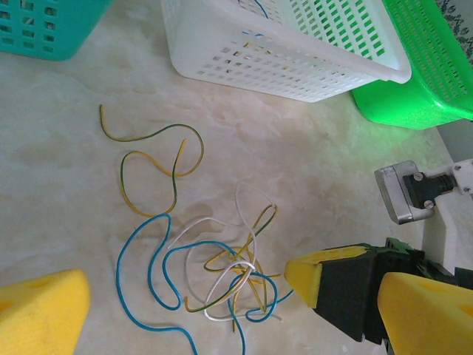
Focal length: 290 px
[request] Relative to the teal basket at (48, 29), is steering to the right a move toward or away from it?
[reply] Away from.
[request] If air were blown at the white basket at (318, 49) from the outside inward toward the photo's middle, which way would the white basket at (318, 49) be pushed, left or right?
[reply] Left.
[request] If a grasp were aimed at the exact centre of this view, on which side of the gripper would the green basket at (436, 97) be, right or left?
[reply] Right.
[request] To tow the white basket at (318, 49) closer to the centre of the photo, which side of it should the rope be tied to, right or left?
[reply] Left.
